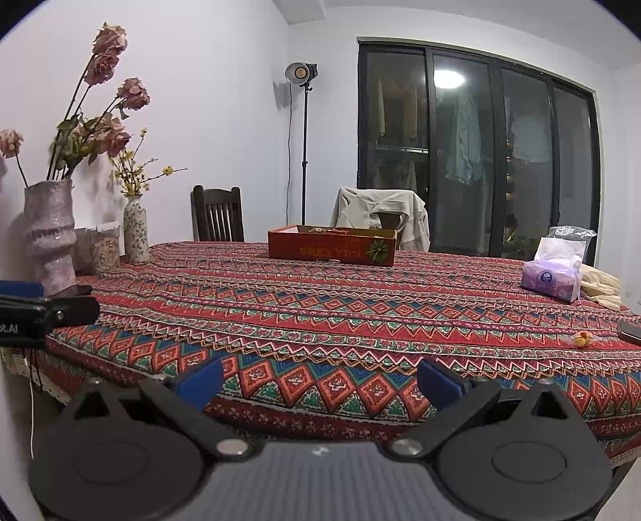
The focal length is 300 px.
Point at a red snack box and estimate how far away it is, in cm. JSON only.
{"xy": [372, 247], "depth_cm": 70.6}
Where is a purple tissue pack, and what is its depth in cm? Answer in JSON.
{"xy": [553, 279], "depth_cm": 48.5}
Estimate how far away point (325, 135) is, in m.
2.020
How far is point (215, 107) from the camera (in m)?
1.164
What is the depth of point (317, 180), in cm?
210.6
